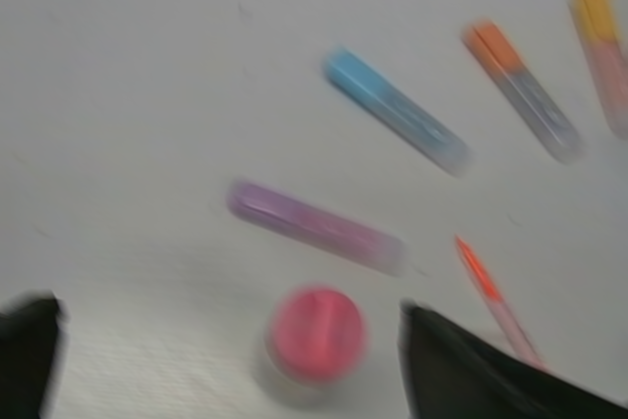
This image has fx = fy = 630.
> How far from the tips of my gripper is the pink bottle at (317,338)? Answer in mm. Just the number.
131
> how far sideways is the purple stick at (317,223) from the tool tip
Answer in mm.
right 46
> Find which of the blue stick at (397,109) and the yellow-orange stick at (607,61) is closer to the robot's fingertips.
blue stick
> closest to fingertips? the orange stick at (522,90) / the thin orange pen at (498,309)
thin orange pen
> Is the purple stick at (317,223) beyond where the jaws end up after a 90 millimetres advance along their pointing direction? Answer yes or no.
yes
